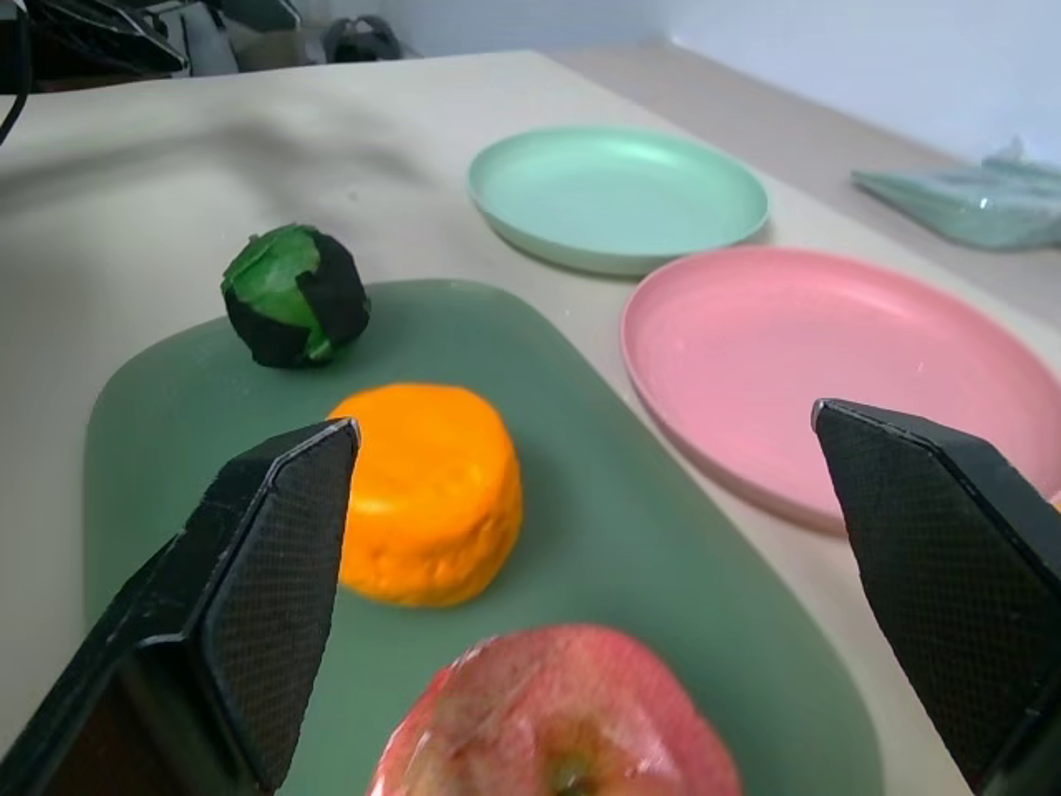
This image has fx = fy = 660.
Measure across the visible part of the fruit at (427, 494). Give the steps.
True size ≈ 6.9 cm
Edges: (421, 385), (435, 605)
Size in pixels = √((435 - 421)² + (605 - 385)²) = 220 px
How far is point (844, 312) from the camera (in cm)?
35.0
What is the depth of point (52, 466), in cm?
25.3
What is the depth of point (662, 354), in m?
0.318
